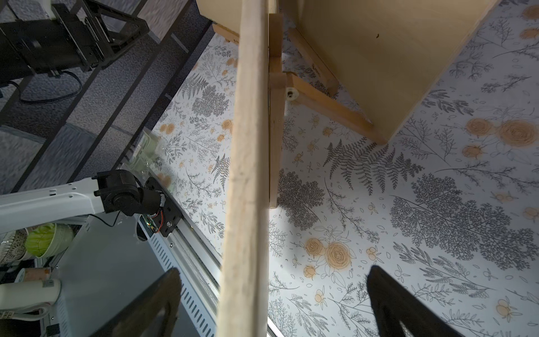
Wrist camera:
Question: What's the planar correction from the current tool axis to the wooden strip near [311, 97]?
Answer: Right 4.5 cm / up 6.0 cm

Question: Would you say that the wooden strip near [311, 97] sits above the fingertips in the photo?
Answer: Yes

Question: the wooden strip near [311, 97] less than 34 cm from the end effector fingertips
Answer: Yes

